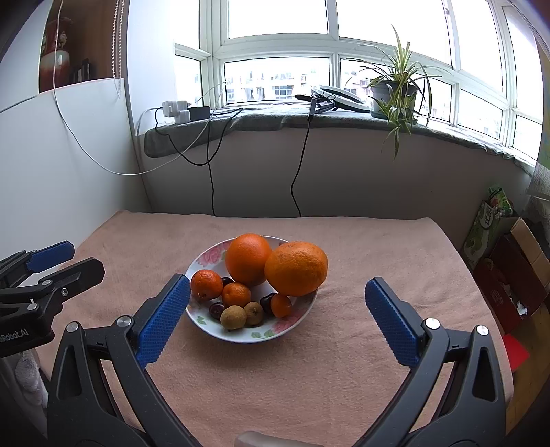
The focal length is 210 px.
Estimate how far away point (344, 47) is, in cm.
85.7
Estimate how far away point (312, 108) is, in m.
0.447
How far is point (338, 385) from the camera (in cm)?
15.7
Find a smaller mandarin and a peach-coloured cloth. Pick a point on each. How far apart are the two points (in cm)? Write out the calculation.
Smaller mandarin: at (236, 295), depth ≈ 23.2 cm
Peach-coloured cloth: at (309, 389), depth ≈ 15.7 cm
Difference in the image plane ≈ 11.3 cm
Depth difference = 23.2 − 15.7 = 7.5 cm
Total distance = √(difference in the image plane² + depth difference²) = √(11.3² + 7.5²) = 13.6 cm
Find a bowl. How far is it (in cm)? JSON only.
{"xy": [220, 330], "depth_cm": 20.2}
